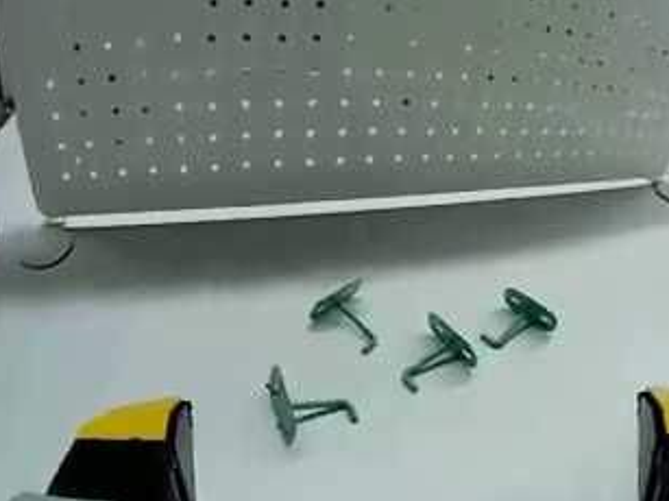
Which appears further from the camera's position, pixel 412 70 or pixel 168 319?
pixel 412 70

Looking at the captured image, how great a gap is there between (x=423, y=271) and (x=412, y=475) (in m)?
0.171

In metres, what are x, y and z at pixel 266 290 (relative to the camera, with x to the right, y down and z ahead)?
(-0.048, 0.029, 0.324)

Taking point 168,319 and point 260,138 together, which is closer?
point 168,319

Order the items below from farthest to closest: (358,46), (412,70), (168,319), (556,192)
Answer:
(556,192)
(412,70)
(358,46)
(168,319)

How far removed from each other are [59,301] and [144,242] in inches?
3.51

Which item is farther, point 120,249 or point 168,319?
point 120,249

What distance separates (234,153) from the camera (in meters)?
0.354

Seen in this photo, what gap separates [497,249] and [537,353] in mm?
118

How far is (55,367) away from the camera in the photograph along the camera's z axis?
0.250m

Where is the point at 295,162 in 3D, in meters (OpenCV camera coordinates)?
(-0.033, -0.071, 0.371)

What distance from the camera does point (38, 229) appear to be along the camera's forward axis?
0.350 m

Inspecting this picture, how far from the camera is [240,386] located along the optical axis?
10.17 inches

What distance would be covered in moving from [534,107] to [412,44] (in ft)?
0.469

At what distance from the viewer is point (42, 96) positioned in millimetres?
288

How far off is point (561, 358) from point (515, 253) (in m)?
0.117

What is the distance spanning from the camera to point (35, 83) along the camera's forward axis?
281mm

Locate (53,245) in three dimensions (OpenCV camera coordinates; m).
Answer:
(-0.239, 0.004, 0.338)

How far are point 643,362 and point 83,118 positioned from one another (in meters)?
0.450

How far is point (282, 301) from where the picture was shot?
0.317m

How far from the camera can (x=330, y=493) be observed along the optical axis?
0.685ft

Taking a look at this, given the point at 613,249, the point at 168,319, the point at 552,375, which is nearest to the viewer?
the point at 552,375

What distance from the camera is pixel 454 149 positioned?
1.303ft
